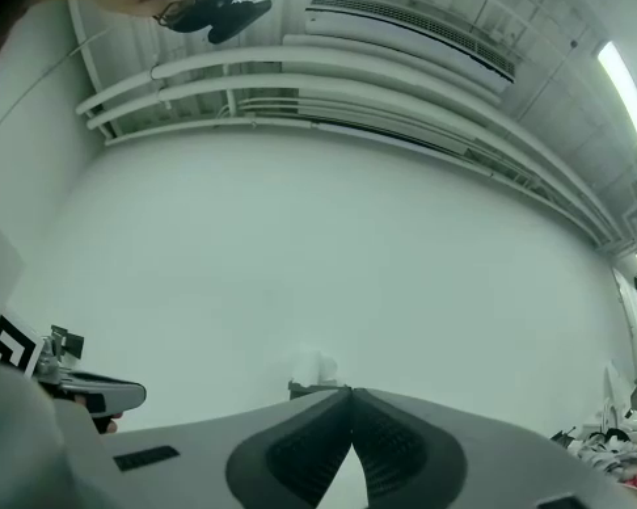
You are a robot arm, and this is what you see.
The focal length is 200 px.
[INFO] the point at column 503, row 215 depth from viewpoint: 1.091 meters
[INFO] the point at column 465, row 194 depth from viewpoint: 1.138 meters
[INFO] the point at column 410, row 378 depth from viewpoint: 0.552 meters
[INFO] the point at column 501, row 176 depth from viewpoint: 1.182 meters
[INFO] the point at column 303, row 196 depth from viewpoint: 0.975 meters
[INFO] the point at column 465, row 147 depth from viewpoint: 1.221 meters
